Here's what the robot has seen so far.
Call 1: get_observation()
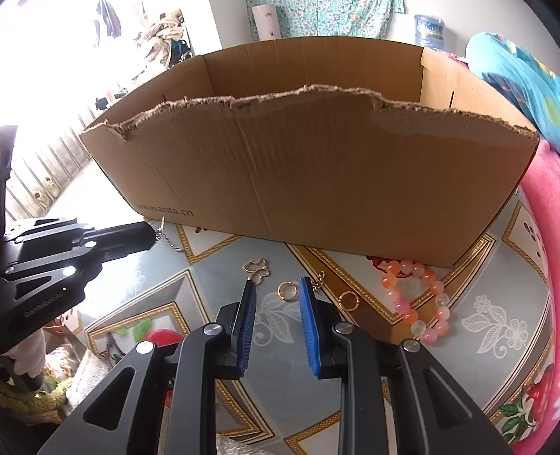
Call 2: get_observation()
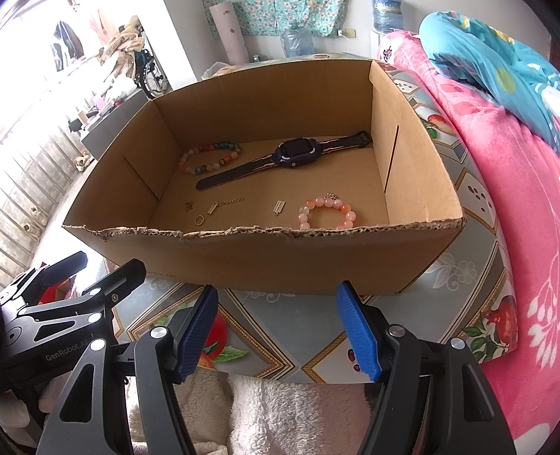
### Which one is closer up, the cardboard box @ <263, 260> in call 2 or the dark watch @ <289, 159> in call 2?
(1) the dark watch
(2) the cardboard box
2

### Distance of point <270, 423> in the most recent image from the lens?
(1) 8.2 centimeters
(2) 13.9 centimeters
2

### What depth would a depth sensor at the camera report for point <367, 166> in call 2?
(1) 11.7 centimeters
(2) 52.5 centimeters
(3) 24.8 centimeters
3

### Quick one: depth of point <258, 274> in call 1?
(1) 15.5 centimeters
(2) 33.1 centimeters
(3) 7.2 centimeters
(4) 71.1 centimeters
1

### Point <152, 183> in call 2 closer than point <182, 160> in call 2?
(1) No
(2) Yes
2

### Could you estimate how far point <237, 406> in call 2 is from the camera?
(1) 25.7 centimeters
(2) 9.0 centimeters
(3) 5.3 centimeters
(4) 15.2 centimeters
4

